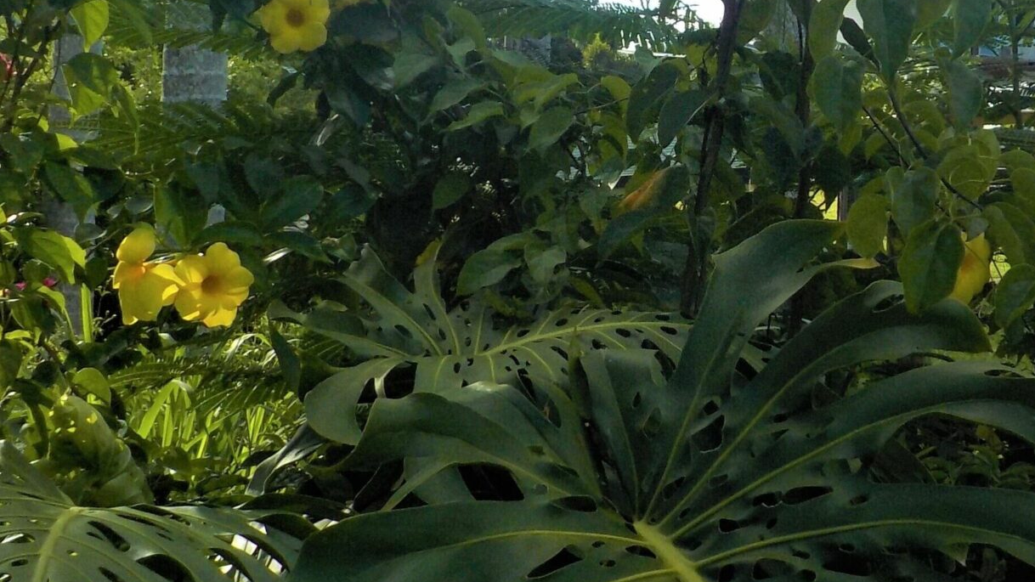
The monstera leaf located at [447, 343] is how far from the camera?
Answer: 217.9 cm
